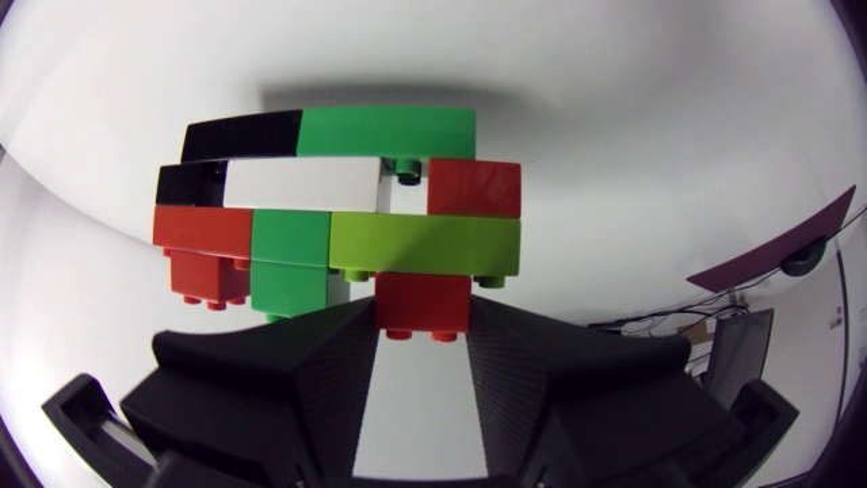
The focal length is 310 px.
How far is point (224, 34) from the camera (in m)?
0.100
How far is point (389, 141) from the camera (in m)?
0.103
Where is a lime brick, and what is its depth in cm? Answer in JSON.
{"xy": [431, 244], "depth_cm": 9.9}
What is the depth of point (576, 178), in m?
0.171
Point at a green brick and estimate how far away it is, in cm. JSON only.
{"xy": [344, 130], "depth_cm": 10.3}
